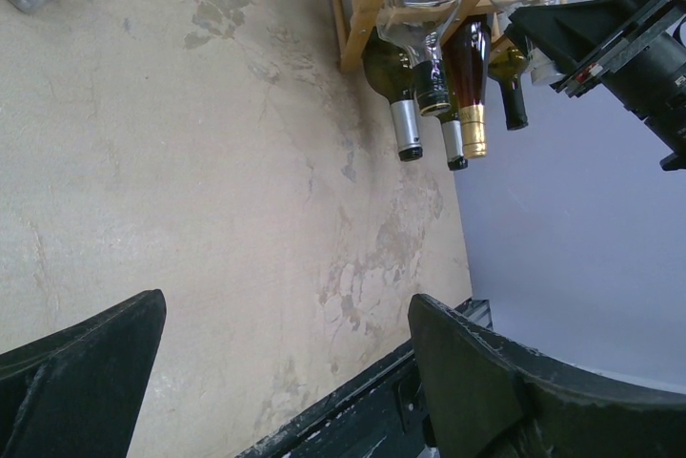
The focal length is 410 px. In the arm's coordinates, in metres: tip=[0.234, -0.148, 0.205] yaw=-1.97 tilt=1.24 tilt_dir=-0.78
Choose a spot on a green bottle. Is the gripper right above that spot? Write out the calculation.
Green bottle: at (386, 64)
Spot straight below the gripper: (80, 311)
Error right in the image ~ 0.260 m
Error up in the image ~ 0.284 m
Image right, in the arm's axes = (cos(yaw), sin(yaw)) = (cos(-1.97), sin(-1.97)) = (-0.389, -0.921)
Image up, in the arm's axes = (-sin(yaw), cos(yaw)) = (0.921, -0.389)
Move = error right * image right + error up * image up = 0.260 * (-0.389, -0.921) + 0.284 * (0.921, -0.389) = (0.160, -0.350) m
Goal = tip + move = (0.234, -0.148) + (0.160, -0.350) = (0.394, -0.498) m
Distance to move = sqrt(0.160**2 + (-0.350)**2) = 0.385 m
Lined up (within 0.02 m)? 0.385 >= 0.02, so no
